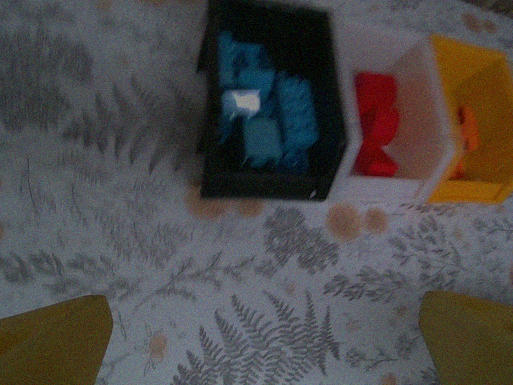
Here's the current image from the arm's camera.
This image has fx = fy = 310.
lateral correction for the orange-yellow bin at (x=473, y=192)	24 centimeters to the right
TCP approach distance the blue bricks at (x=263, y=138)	20 centimeters
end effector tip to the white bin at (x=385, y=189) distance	26 centimeters
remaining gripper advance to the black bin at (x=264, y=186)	18 centimeters
